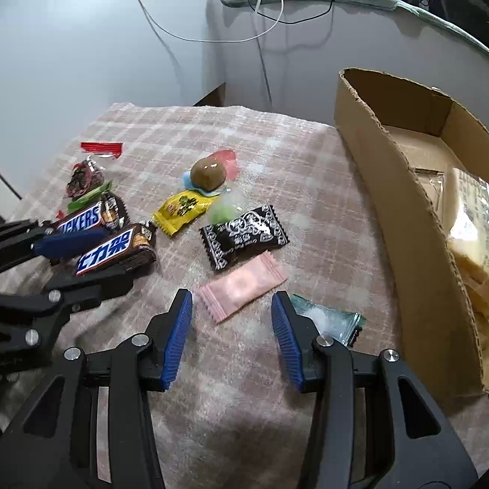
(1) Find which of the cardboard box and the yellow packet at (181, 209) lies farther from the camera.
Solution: the cardboard box
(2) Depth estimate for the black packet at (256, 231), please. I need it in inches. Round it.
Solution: 5 inches
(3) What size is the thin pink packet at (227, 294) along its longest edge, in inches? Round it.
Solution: 2 inches
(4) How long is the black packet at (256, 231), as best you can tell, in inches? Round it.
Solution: 2 inches
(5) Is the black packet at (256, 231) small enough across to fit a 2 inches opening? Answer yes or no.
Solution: yes
